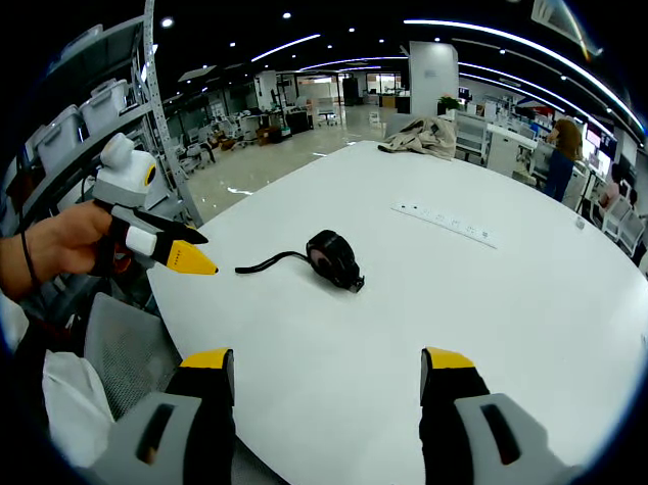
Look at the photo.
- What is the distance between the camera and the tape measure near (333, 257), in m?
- 0.33 meters
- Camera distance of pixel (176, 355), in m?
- 0.31 meters
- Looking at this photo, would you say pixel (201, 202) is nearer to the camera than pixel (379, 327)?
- no
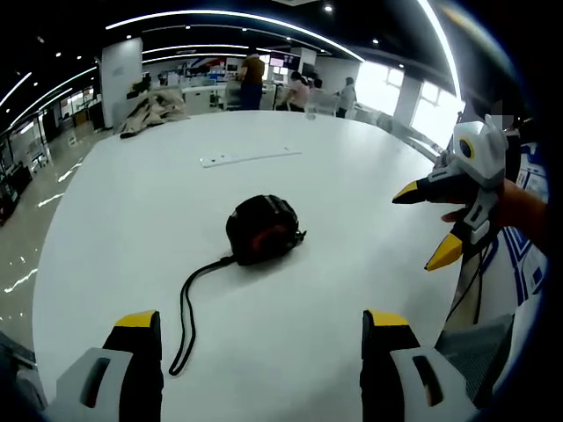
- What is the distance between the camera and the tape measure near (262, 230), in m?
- 0.20 meters
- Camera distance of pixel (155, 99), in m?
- 0.74 meters
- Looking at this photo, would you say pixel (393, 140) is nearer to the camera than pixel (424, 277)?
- no
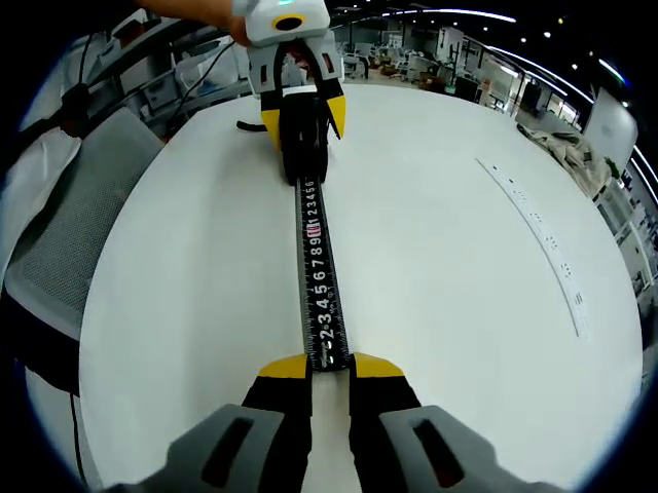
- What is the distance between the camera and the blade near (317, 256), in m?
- 0.15 meters
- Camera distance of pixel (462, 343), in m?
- 0.13 meters
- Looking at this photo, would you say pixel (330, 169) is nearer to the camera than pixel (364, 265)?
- no
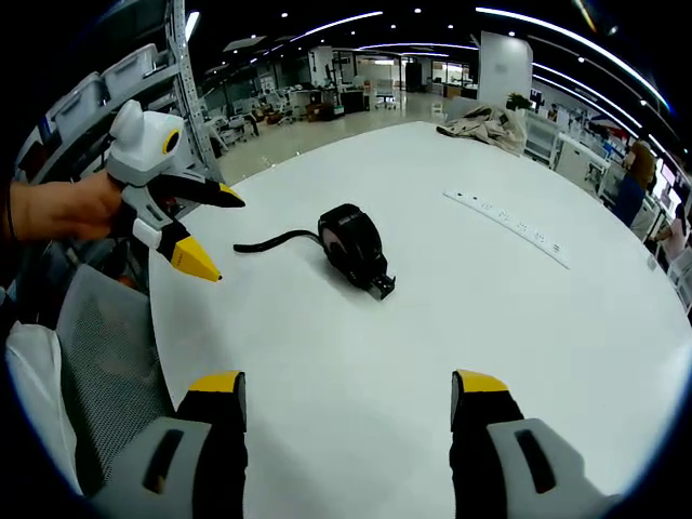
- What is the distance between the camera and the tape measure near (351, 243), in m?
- 0.24 meters
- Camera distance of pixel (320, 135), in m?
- 3.19 meters
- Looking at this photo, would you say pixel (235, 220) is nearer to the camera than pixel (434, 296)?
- no
